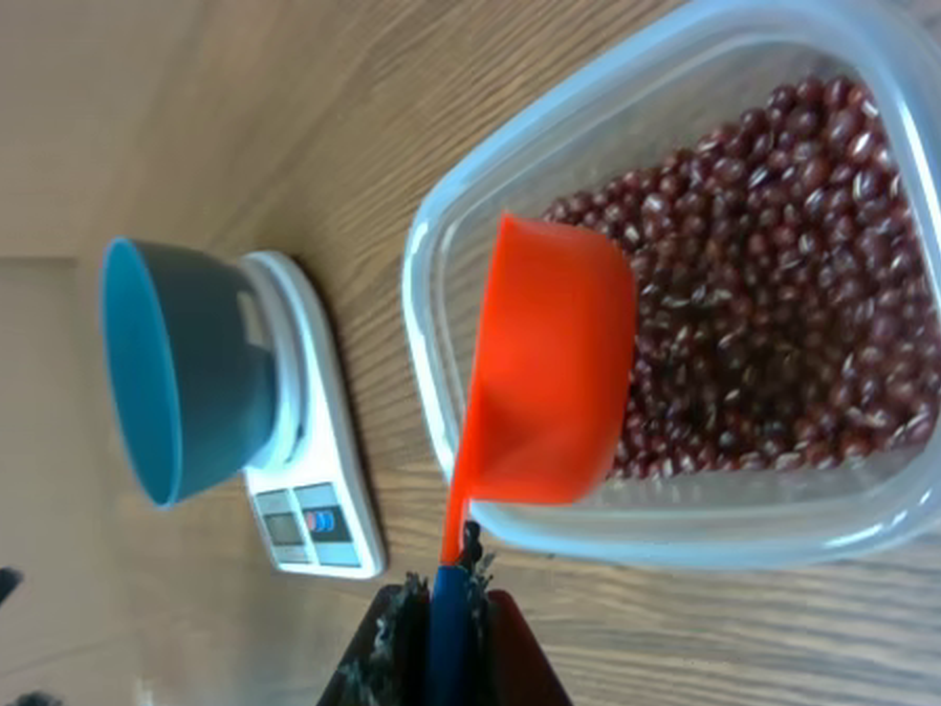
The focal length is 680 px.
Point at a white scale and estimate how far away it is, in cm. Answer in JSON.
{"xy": [300, 474], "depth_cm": 43.9}
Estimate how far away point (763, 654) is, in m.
0.223
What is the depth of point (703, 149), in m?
0.184
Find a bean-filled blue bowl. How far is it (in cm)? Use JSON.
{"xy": [189, 373], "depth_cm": 35.6}
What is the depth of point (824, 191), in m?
0.162
